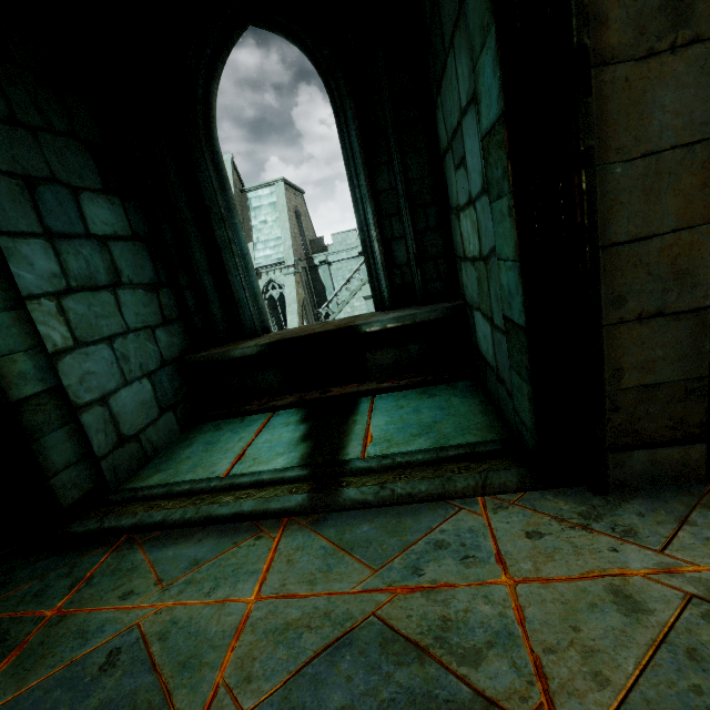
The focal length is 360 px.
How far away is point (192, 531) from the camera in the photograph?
2.18 metres

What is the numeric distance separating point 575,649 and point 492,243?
5.97ft

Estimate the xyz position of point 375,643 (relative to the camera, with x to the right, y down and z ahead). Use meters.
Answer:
(0.08, 1.07, 1.31)

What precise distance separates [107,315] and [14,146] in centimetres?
129

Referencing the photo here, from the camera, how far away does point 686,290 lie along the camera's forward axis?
4.86 feet

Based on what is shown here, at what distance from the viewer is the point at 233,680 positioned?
130 cm

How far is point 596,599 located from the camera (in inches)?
50.9

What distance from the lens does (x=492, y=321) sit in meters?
2.36

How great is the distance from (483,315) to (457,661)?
2030 millimetres

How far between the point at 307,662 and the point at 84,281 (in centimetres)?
311

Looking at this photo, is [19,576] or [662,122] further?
[19,576]

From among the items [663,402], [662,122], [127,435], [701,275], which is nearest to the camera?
[662,122]

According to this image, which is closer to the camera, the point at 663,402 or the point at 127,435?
the point at 663,402

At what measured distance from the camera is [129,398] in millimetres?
3115

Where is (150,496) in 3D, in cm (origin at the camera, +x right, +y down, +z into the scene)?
(-151, 105, 262)

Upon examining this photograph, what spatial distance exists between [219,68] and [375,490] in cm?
425

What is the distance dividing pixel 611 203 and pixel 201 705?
7.95 feet

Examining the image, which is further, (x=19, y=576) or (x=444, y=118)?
(x=444, y=118)

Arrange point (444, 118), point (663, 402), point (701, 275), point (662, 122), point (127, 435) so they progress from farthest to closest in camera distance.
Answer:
point (127, 435) > point (444, 118) > point (663, 402) > point (701, 275) > point (662, 122)

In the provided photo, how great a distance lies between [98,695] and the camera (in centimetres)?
136

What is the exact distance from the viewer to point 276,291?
90.4 ft

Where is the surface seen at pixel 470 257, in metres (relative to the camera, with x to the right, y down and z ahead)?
(0.88, -0.74, 2.70)

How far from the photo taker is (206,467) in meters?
2.87
